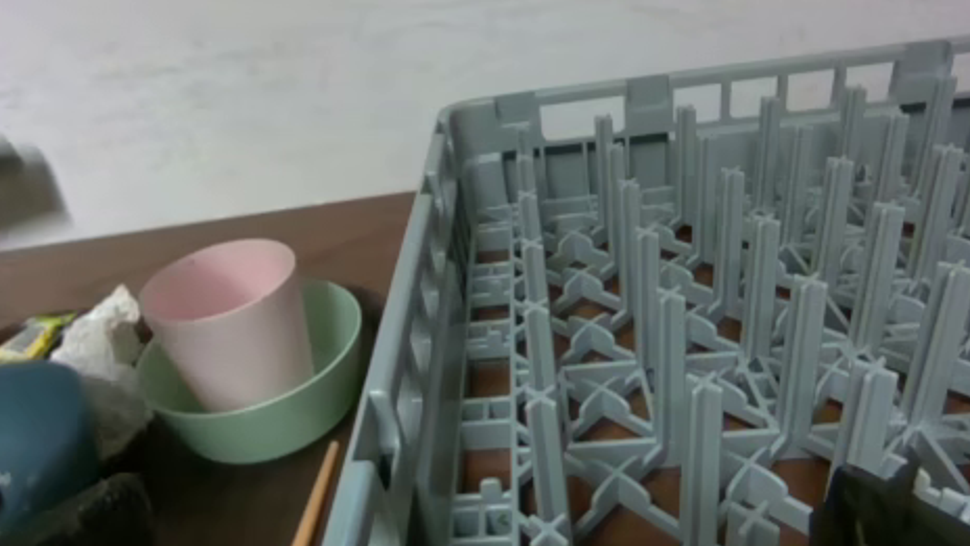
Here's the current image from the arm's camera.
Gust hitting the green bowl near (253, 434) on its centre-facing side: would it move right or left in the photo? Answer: left
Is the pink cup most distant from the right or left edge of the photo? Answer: right
